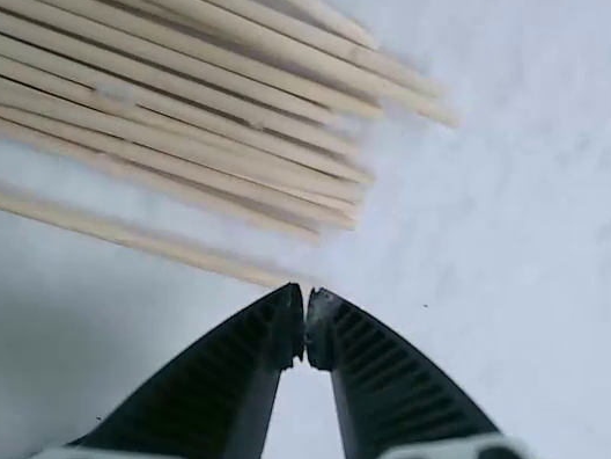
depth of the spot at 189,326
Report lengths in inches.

7.8 in

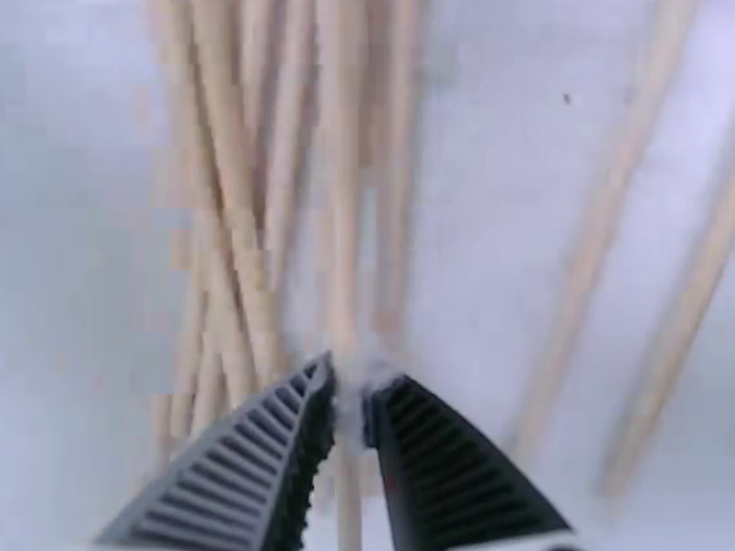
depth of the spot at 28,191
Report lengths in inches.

5.0 in

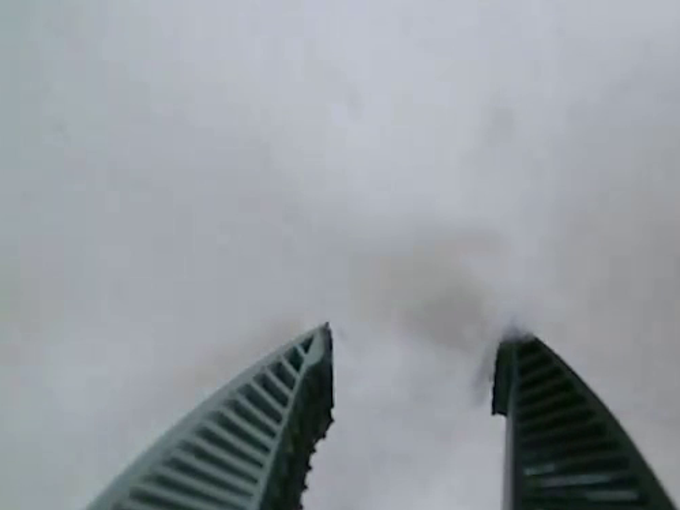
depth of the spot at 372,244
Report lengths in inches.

5.2 in

